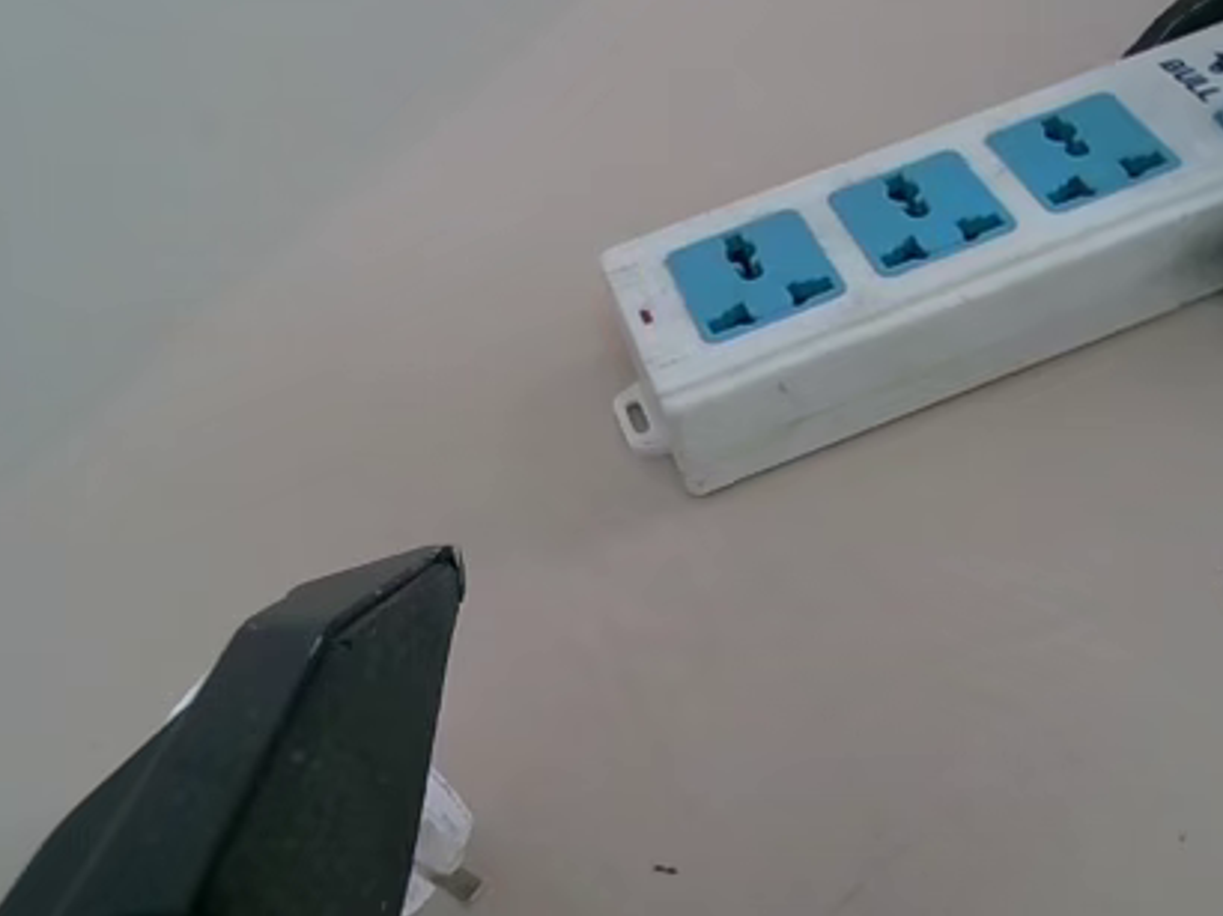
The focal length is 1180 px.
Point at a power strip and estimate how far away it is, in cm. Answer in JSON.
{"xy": [797, 317], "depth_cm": 24.3}
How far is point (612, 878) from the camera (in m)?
0.211
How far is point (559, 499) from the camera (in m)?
0.268
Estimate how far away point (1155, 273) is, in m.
0.256
